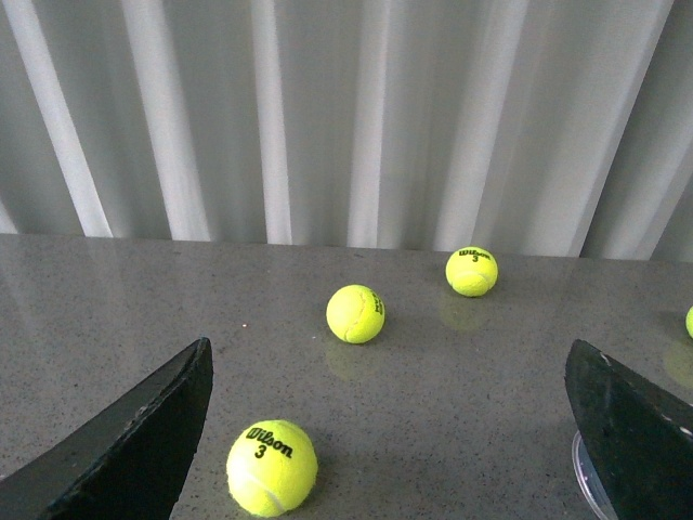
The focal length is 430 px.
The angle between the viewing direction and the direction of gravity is 60°.
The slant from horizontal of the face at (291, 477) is 57°.
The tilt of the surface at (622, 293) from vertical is 90°.
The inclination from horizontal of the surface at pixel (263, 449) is 12°.
